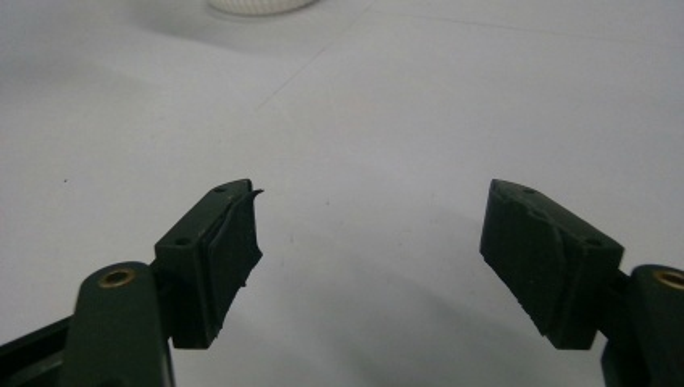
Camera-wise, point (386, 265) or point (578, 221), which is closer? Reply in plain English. I'd say point (578, 221).
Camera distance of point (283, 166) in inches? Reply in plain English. 7 inches.
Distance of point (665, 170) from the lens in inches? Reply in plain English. It's 6 inches away.
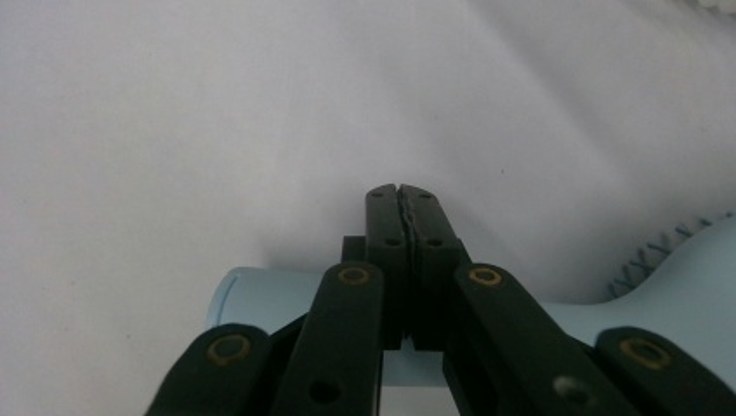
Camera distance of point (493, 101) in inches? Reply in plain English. 5 inches.
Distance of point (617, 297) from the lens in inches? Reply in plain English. It's 4 inches away.
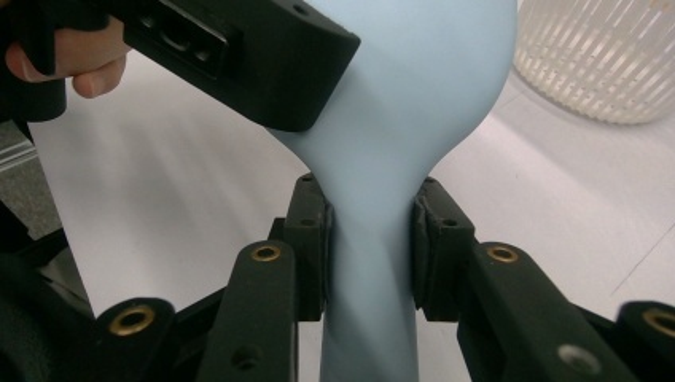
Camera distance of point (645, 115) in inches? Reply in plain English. 9 inches.
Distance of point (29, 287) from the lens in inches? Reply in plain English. It's 10 inches away.
